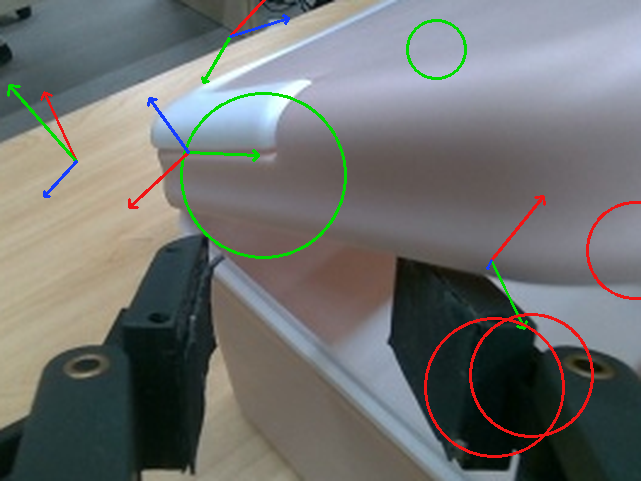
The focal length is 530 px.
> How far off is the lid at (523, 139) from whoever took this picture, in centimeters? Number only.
7
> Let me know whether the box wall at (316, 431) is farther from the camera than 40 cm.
no
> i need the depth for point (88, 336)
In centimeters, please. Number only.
29
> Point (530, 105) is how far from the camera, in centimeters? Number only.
7
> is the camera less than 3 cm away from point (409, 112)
no
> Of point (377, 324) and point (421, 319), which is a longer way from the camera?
point (377, 324)
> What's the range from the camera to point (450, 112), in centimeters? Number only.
7
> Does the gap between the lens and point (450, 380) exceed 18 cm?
no
